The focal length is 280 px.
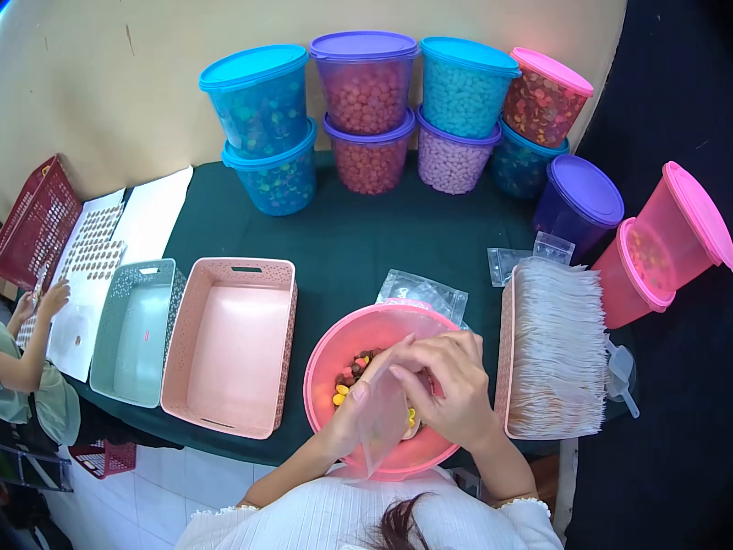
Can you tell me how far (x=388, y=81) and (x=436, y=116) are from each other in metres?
0.136

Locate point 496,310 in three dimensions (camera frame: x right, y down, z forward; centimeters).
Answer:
(26.5, 7.4, 52.8)

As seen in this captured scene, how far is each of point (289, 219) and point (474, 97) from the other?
19.70 inches

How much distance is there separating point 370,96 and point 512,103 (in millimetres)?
340

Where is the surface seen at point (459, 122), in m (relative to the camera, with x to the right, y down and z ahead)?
(0.194, -0.309, 0.492)

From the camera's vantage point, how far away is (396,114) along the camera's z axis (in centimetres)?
50.2

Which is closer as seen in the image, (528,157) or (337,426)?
(337,426)

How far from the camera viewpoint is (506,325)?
48.4cm

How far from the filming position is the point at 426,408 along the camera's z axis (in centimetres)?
21.3

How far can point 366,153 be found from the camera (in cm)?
55.6

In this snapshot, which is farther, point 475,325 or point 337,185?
point 337,185

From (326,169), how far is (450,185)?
35.3 cm

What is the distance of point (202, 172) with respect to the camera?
73.1 centimetres

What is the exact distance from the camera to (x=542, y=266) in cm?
44.9

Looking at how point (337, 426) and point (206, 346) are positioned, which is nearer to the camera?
point (337, 426)

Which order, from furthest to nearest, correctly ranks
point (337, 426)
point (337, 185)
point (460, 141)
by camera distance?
point (337, 185) → point (460, 141) → point (337, 426)

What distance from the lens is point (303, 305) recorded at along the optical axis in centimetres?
54.5

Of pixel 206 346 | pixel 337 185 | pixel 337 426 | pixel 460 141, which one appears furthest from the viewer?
pixel 337 185

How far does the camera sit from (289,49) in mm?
384

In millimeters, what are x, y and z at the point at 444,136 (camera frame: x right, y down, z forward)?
(171, -294, 535)

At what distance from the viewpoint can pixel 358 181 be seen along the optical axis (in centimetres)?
64.4

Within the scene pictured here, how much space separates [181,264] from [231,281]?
159 mm

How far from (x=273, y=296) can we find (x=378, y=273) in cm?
21.9
